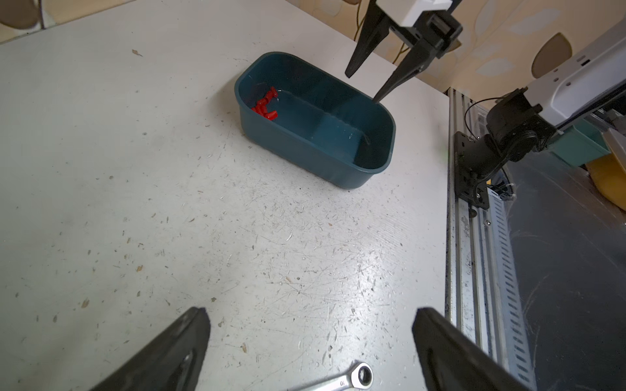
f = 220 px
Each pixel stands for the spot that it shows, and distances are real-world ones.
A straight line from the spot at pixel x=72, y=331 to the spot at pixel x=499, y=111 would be 63.4 cm long.
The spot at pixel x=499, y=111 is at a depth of 39.5 cm.
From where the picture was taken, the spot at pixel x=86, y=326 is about 19.2 cm away.
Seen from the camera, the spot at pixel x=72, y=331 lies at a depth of 18.7 cm.
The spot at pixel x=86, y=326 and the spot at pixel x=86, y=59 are 35.1 cm apart.
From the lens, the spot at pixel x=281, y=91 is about 41.7 cm away.
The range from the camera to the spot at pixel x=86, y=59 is 32.3 cm.
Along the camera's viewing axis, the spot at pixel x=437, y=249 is 35.1 cm out.
